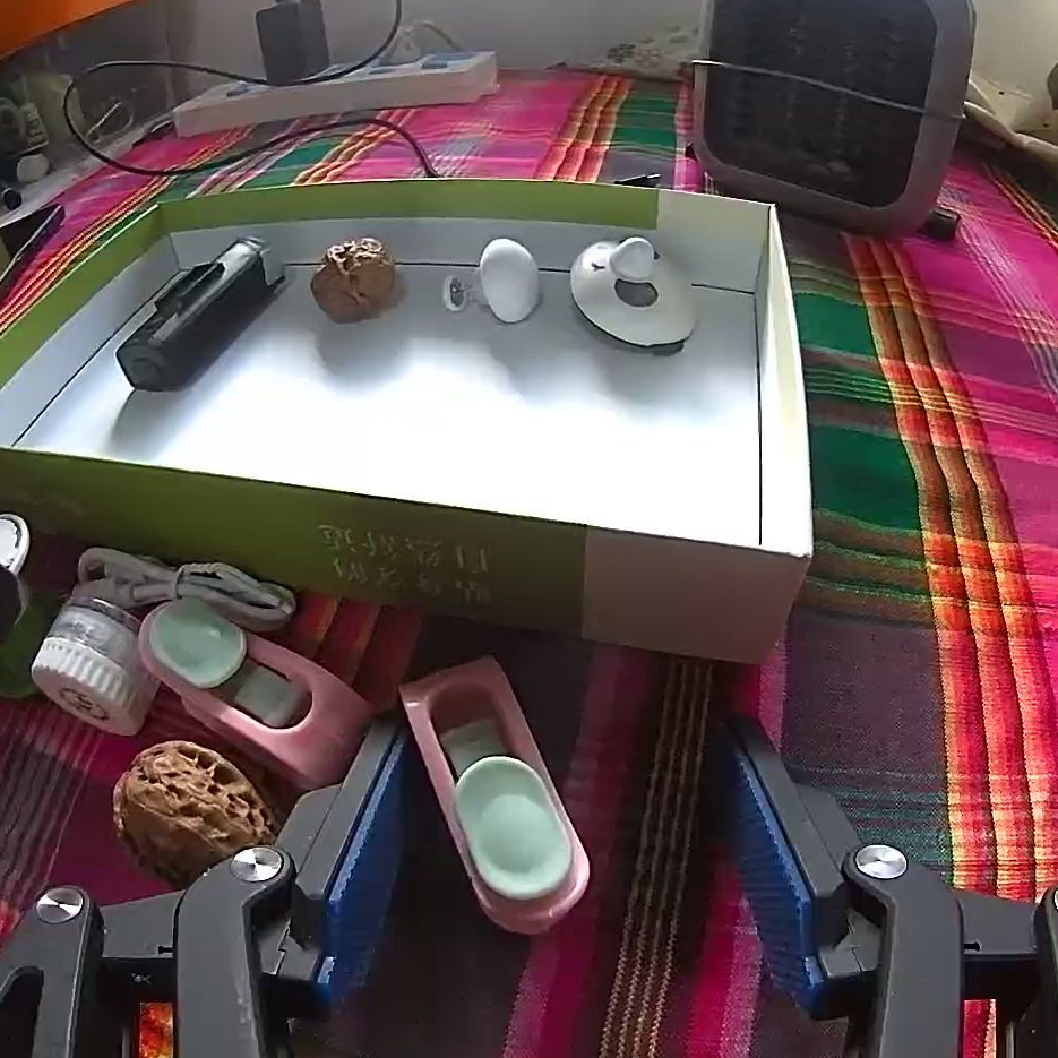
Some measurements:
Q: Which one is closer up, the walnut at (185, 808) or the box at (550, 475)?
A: walnut
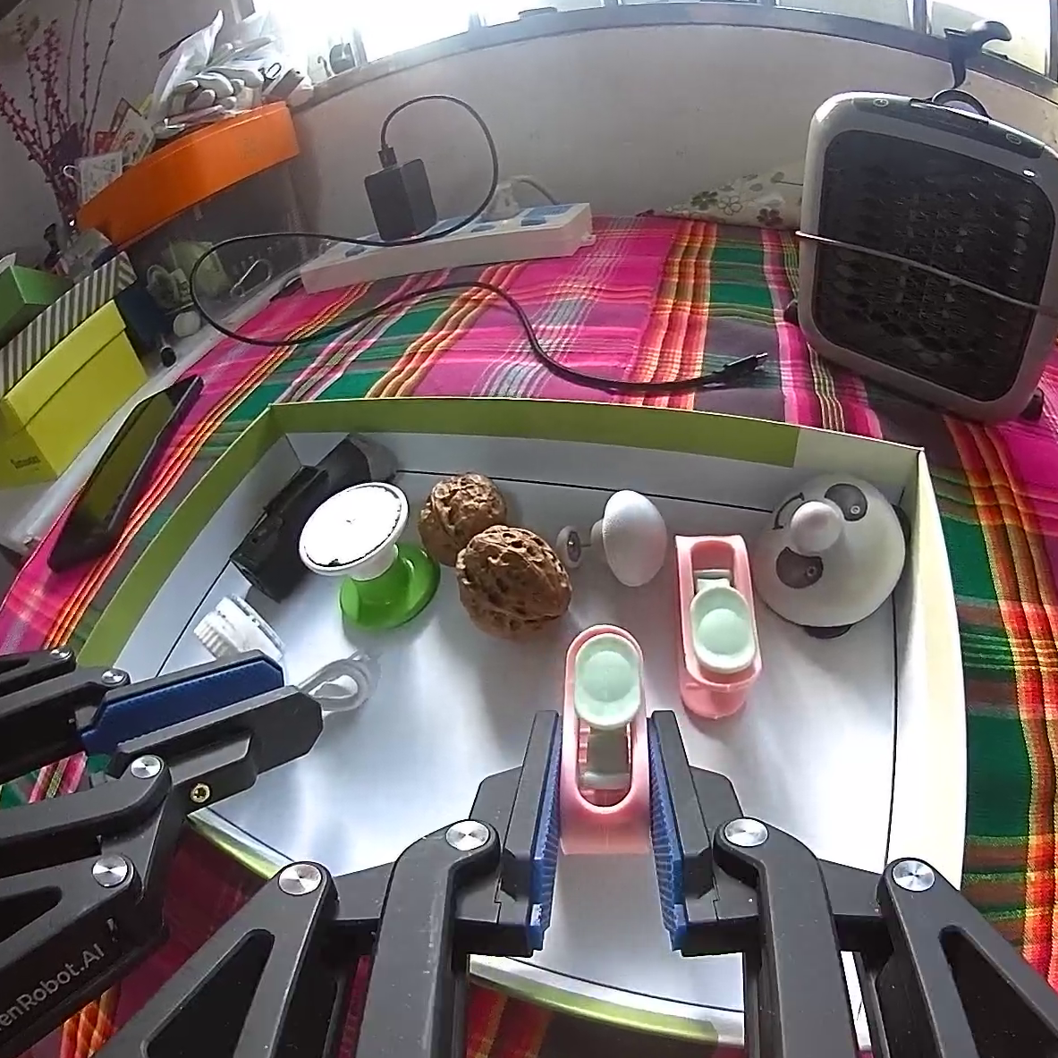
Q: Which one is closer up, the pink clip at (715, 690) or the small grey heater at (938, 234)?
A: pink clip
